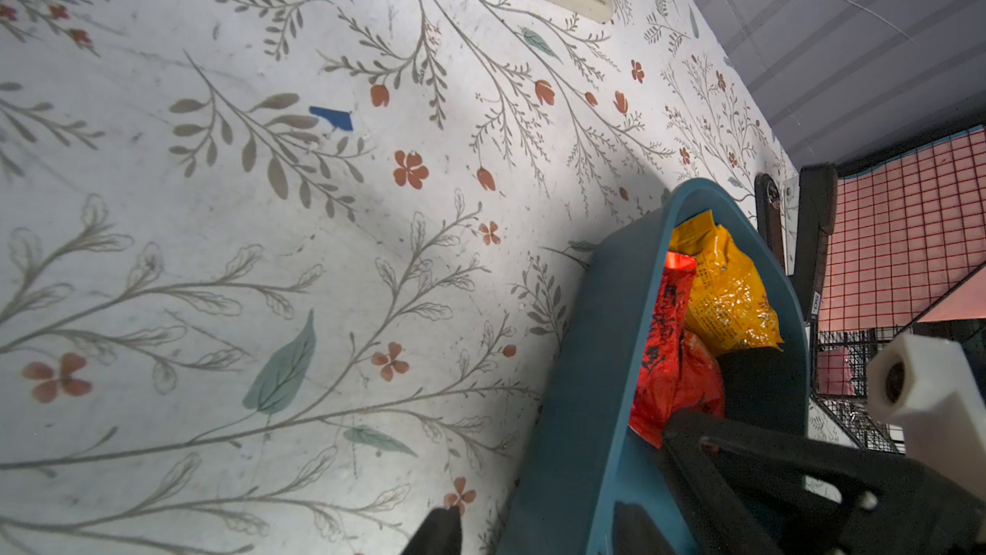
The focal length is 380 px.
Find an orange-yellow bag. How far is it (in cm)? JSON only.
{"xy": [730, 313], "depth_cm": 22.4}
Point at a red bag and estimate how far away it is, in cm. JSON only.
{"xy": [669, 383], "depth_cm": 17.9}
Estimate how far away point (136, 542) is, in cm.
10.4
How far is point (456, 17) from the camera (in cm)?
19.1
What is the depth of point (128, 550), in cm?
10.3
